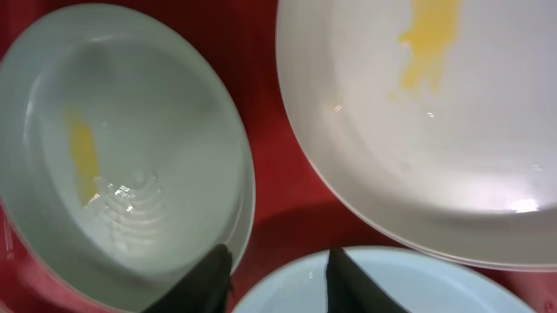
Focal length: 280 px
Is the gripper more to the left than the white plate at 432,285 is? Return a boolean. true
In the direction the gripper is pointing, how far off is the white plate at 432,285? around 34mm
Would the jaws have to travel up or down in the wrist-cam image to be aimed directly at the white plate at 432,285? down
